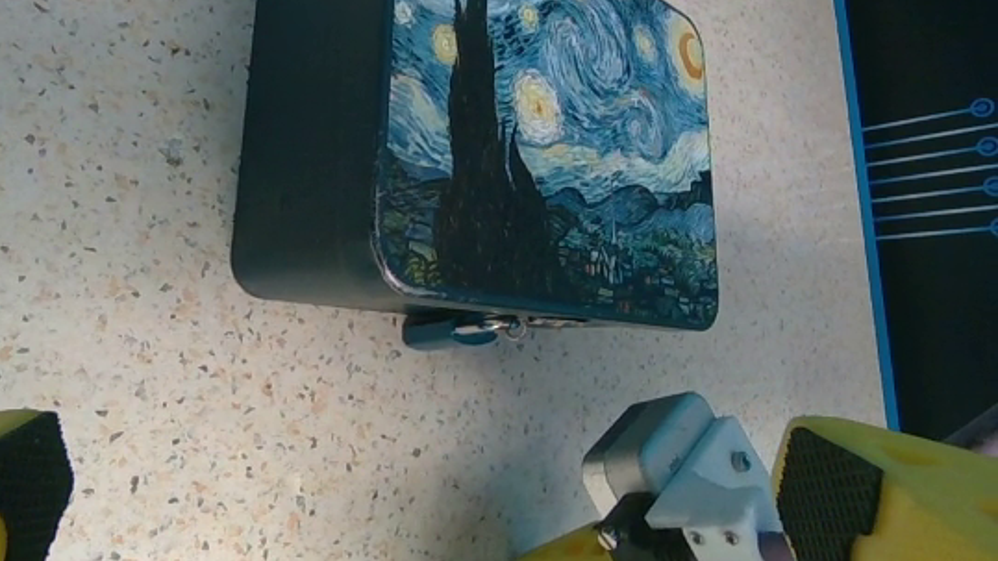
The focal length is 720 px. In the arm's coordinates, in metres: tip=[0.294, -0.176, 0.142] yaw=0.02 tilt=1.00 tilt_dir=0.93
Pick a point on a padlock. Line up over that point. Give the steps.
Padlock: pixel (452, 332)
Where the gripper would land: (67, 407)
Offset right in the picture ~ 0.115 m
Offset up in the picture ~ 0.024 m
Picture right, in the arm's axes = (cos(yaw), sin(yaw)) = (cos(0.02), sin(0.02)) = (1.000, 0.020)
Picture up, in the arm's axes = (-sin(yaw), cos(yaw)) = (-0.020, 1.000)
Move = offset right * picture right + offset up * picture up = 0.115 * (1.000, 0.020) + 0.024 * (-0.020, 1.000) = (0.115, 0.026) m
Goal = tip + move = (0.294, -0.176) + (0.115, 0.026) = (0.409, -0.150) m
Length of the move = sqrt(0.115**2 + 0.026**2) = 0.118 m
Lined up to begin with (within 0.02 m)? 0.118 >= 0.02, so no
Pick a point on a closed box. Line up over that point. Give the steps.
Closed box: pixel (554, 93)
Where the gripper would land: (67, 407)
Offset right in the picture ~ 0.108 m
Offset up in the picture ~ 0.095 m
Picture right, in the arm's axes = (cos(yaw), sin(yaw)) = (cos(0.02), sin(0.02)) = (1.000, 0.020)
Picture up, in the arm's axes = (-sin(yaw), cos(yaw)) = (-0.020, 1.000)
Move = offset right * picture right + offset up * picture up = 0.108 * (1.000, 0.020) + 0.095 * (-0.020, 1.000) = (0.106, 0.097) m
Goal = tip + move = (0.294, -0.176) + (0.106, 0.097) = (0.400, -0.079) m
Length of the move = sqrt(0.106**2 + 0.097**2) = 0.144 m
Lined up to begin with (within 0.02 m)? 0.144 >= 0.02, so no
